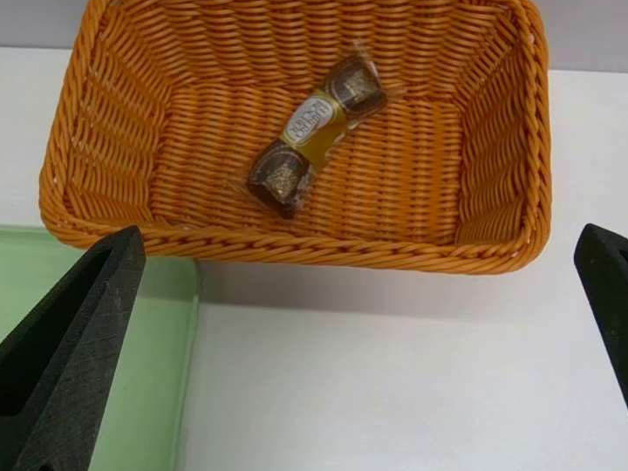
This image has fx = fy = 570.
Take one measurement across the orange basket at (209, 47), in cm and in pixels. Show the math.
Physical size ≈ 29.4 cm
Edge pixels: (59, 105), (547, 131)
Size in pixels = √((547 − 59)² + (131 − 105)²) = 489 px
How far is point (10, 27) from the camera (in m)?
0.45
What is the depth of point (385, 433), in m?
0.37
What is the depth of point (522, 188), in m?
0.33
